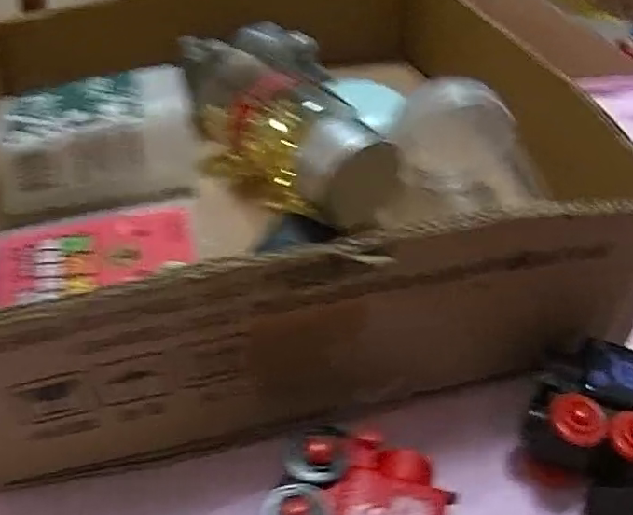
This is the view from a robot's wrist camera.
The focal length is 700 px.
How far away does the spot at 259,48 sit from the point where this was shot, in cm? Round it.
Maybe 34 centimetres.

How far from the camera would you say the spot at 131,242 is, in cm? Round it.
It's about 26 centimetres away.

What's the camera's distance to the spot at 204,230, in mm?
The depth is 280 millimetres.

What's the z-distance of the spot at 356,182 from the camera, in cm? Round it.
Roughly 26 centimetres.

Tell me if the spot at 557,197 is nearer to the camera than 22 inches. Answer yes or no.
Yes

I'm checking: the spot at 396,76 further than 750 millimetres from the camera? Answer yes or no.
No

